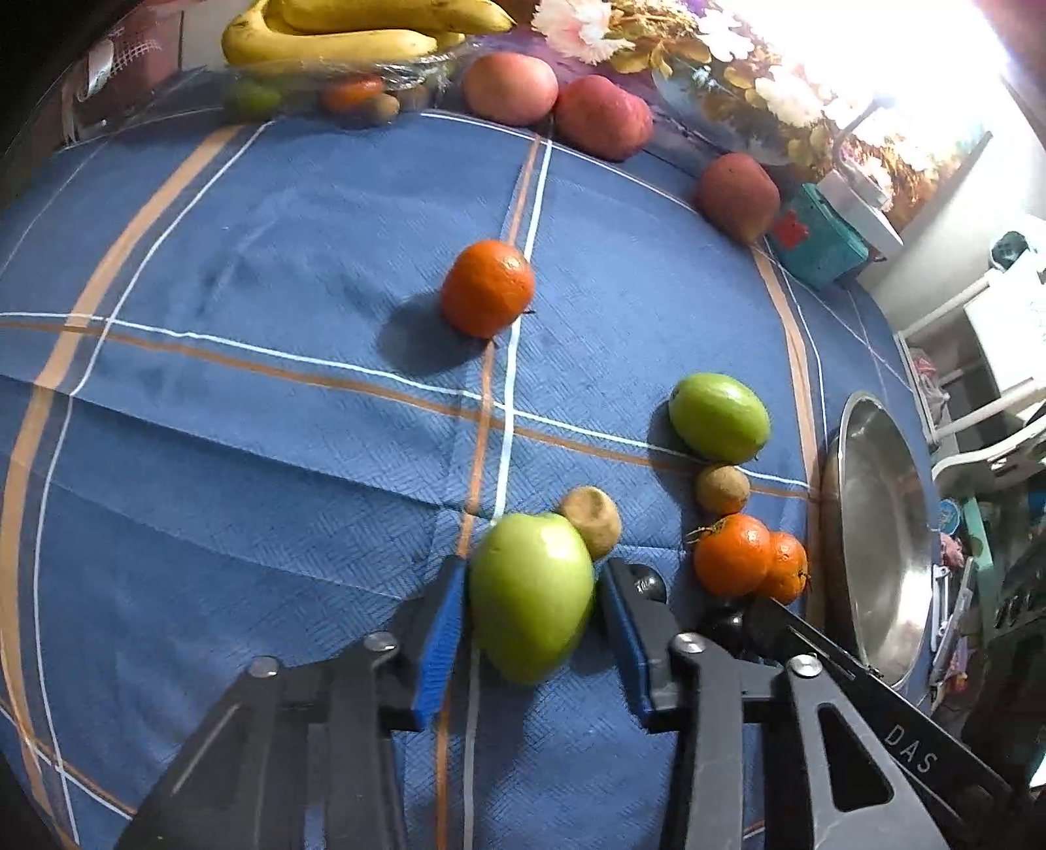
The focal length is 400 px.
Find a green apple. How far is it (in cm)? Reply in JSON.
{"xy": [531, 577], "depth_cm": 10.3}
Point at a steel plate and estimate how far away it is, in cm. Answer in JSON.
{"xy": [858, 470], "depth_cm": 24.8}
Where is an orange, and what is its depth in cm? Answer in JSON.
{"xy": [488, 284], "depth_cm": 13.2}
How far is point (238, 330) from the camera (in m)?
0.12
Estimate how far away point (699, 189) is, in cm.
25.5
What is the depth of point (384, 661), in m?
0.07
